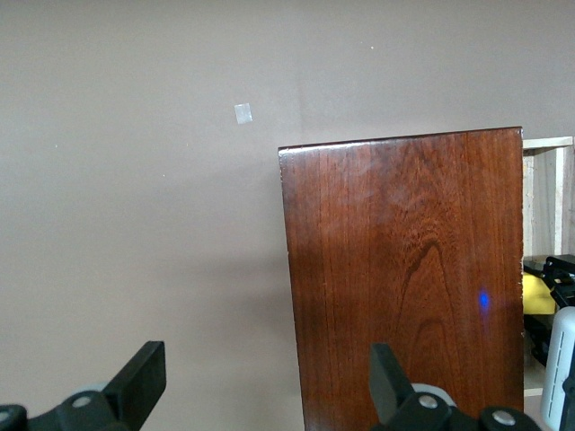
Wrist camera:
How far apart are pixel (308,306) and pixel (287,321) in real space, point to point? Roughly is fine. 24 cm
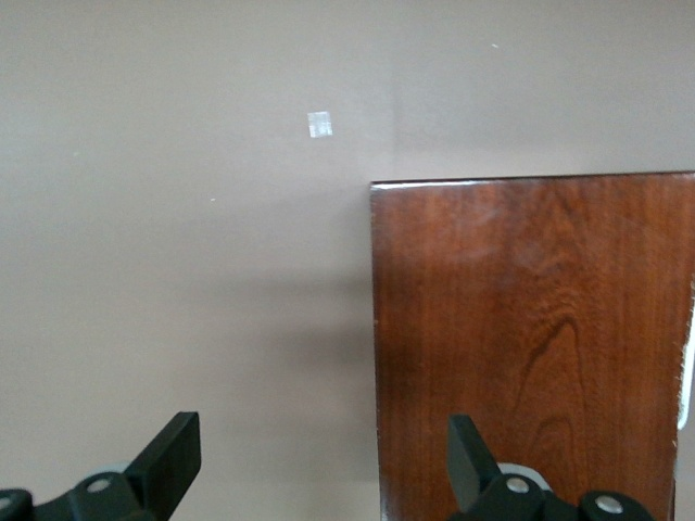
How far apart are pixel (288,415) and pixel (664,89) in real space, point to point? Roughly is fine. 63 cm
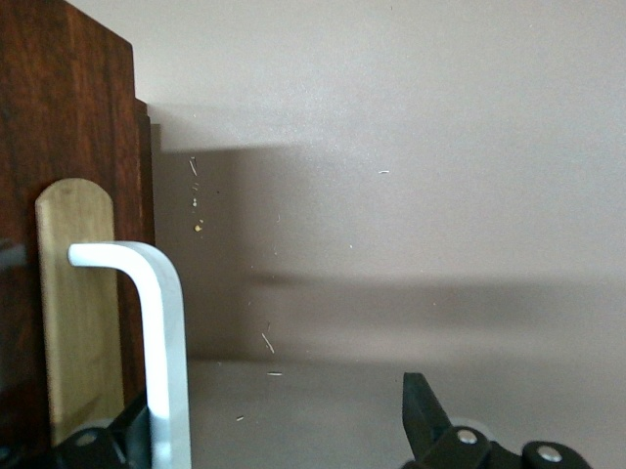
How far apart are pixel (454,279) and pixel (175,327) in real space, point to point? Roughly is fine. 19 cm
